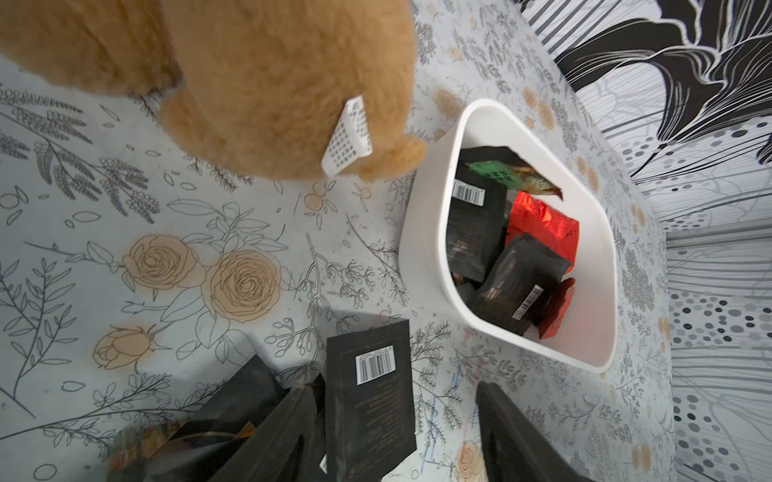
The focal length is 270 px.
To withdraw sideways from the red sachet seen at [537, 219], should the gripper move to the left or to the right? Left.
Looking at this photo, which direction (right or left) should the gripper shift to avoid the dark tea bag seen at [473, 236]? Left.
After a forward step of 10 cm, would the gripper's fingertips sit beyond the red sachet? Return a boolean. False
